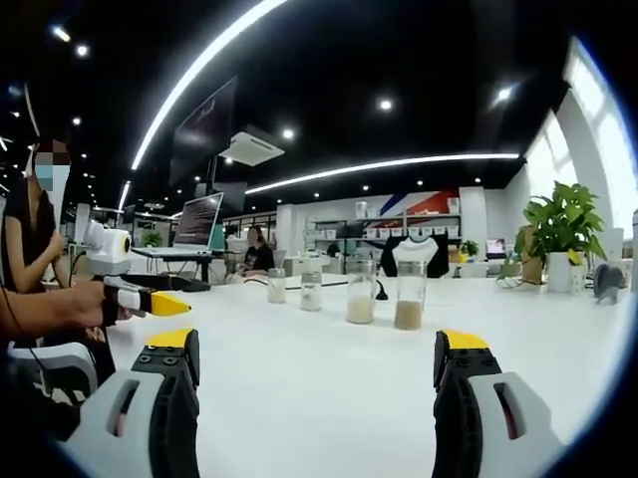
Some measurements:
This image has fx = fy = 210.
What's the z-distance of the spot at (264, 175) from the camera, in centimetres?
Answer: 497.7
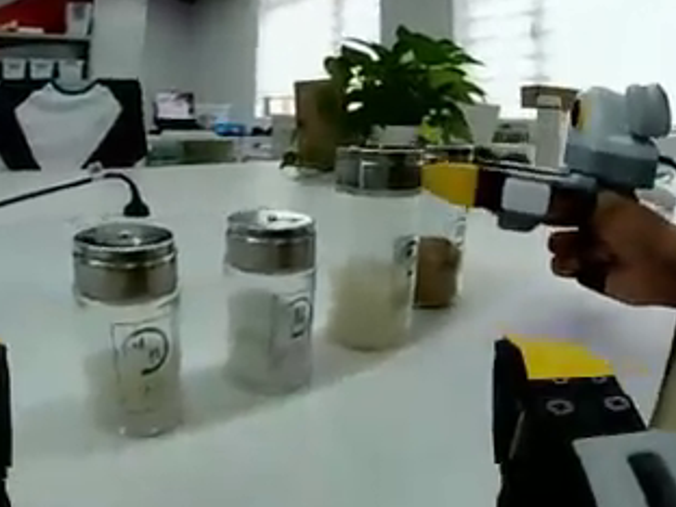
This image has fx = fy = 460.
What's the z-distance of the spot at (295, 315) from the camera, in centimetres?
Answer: 22.0
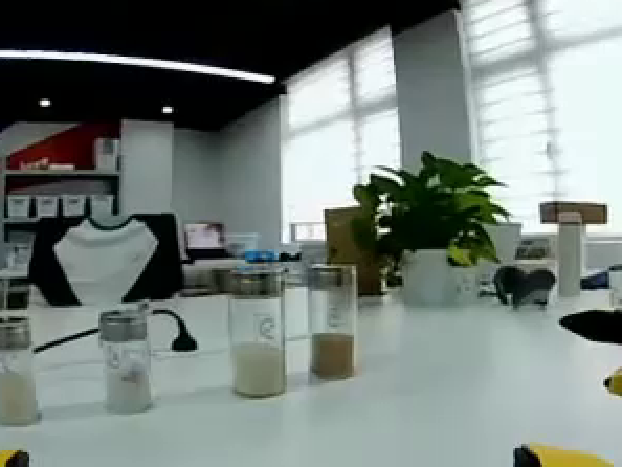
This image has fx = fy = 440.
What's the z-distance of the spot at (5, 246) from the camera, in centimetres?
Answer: 366.5
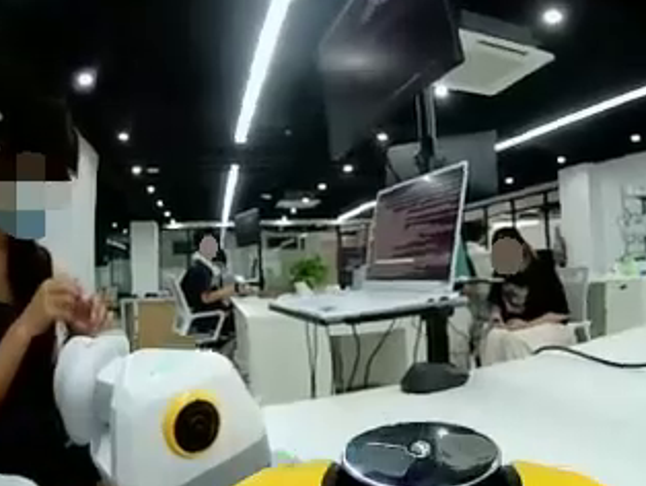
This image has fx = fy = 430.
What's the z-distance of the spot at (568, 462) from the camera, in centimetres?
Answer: 27.9
